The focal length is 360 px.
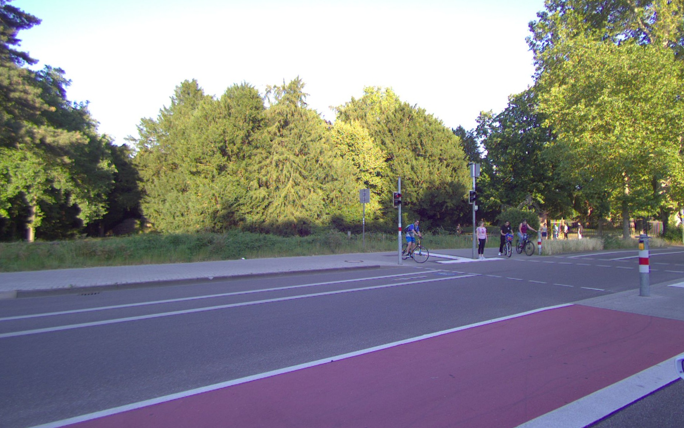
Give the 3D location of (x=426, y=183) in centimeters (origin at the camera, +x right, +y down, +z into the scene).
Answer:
(942, -323, 4071)

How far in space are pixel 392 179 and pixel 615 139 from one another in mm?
20302

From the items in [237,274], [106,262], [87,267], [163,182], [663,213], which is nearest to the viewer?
[237,274]

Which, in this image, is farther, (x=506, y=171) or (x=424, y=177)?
(x=506, y=171)

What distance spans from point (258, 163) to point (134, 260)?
74.5ft

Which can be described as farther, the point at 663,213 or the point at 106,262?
the point at 663,213

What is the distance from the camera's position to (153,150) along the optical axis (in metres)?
39.5

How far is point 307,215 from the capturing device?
35013mm

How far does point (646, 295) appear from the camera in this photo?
7281 mm

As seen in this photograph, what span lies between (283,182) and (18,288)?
27.9 meters

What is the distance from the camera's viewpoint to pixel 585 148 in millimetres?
24642

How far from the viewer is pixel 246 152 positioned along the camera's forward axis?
3689cm

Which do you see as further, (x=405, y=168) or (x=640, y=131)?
(x=405, y=168)

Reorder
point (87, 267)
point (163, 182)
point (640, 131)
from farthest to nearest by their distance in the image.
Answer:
point (163, 182), point (640, 131), point (87, 267)

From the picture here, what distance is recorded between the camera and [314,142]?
34.9 metres

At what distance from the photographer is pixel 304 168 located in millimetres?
37281

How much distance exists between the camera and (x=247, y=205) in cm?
3413

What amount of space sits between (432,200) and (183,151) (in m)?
25.3

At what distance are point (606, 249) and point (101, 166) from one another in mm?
42548

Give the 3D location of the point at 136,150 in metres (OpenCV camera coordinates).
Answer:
(-24.63, -7.31, 43.33)

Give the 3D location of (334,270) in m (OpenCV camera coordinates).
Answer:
(-0.25, 1.83, 12.37)

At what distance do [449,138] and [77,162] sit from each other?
38.6 m

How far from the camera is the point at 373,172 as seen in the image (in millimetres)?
40360
